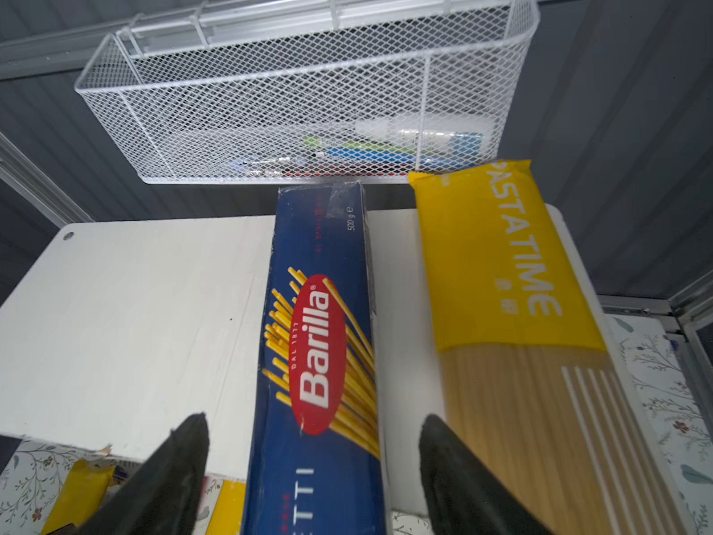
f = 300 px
Range to point [487, 360], in inches? Reply in plain English.
It's about 6.7 inches away.
What distance separates the spaghetti box at pixel [318, 324] from the camera, in inches? Reply in plain English.
The depth is 6.7 inches.
distance camera point [654, 121]
I need it in inches. Reply in plain English.
Roughly 14.1 inches from the viewpoint.
What's the distance from my viewpoint to point [361, 205], in inches? Reply in plain English.
8.8 inches from the camera.
Need depth of point [65, 290] from the camera. I need it in inches. Reply in plain English.
Its depth is about 10.0 inches.
Does the camera see point [376, 265] from a shorter distance than point [304, 23]? Reply YES or NO.
YES
Point [389, 284] — depth, in inches? Reply in plain English.
Point [389, 284] sits about 9.0 inches away.
Estimate the distance that separates point [376, 265] and the spaghetti box at pixel [318, 324]. I need it in inches. Reply in plain English.
Best guess: 3.3 inches.
